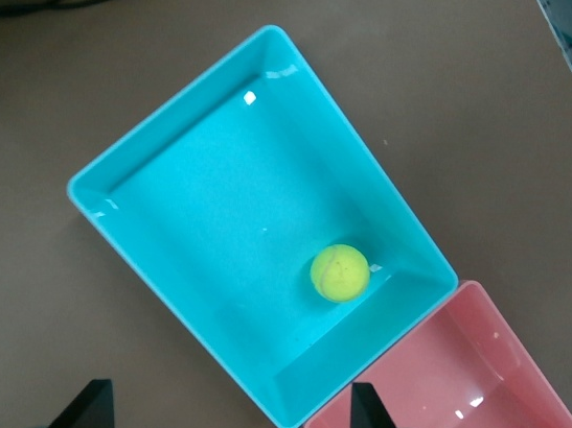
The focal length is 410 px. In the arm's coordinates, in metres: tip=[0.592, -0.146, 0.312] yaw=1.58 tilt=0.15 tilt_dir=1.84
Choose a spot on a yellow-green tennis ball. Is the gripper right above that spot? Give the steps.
Yellow-green tennis ball: pixel (340, 270)
Going straight down, the gripper lands at: (212, 274)
Error right in the image ≈ 0.136 m
Error up in the image ≈ 0.007 m
Image right, in the arm's axes = (cos(yaw), sin(yaw)) = (cos(1.58), sin(1.58)) = (-0.009, 1.000)
Image up, in the arm's axes = (-sin(yaw), cos(yaw)) = (-1.000, -0.009)
Move = error right · image right + error up · image up = 0.136 · (-0.009, 1.000) + 0.007 · (-1.000, -0.009) = (-0.008, 0.136) m
Goal = tip + move = (0.592, -0.146) + (-0.008, 0.136) = (0.584, -0.010) m
Distance to move = √((-0.008)² + 0.136²) = 0.136 m
Lined up (within 0.02 m)? 0.136 ≥ 0.02, so no
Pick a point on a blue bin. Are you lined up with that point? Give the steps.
Blue bin: pixel (220, 197)
Going straight down, the gripper lands at: (212, 274)
Error right in the image ≈ 0.011 m
Error up in the image ≈ 0.090 m
Image right, in the arm's axes = (cos(yaw), sin(yaw)) = (cos(1.58), sin(1.58)) = (-0.009, 1.000)
Image up, in the arm's axes = (-sin(yaw), cos(yaw)) = (-1.000, -0.009)
Move = error right · image right + error up · image up = 0.011 · (-0.009, 1.000) + 0.090 · (-1.000, -0.009) = (-0.090, 0.010) m
Goal = tip + move = (0.592, -0.146) + (-0.090, 0.010) = (0.502, -0.136) m
Distance to move = √((-0.090)² + 0.010²) = 0.091 m
Lined up (within 0.02 m)? 0.091 ≥ 0.02, so no
